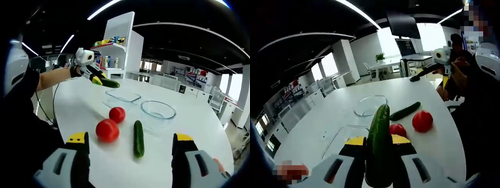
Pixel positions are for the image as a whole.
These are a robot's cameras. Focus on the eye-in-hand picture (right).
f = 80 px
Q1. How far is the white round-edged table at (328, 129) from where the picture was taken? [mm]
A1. About 382 mm.

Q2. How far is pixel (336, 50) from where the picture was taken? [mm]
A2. About 3543 mm.

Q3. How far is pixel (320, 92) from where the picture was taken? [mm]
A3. About 1985 mm.

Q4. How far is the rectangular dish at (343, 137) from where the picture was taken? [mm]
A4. About 315 mm.

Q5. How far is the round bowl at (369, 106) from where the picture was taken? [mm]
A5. About 488 mm.

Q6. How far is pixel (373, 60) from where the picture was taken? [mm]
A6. About 4470 mm.

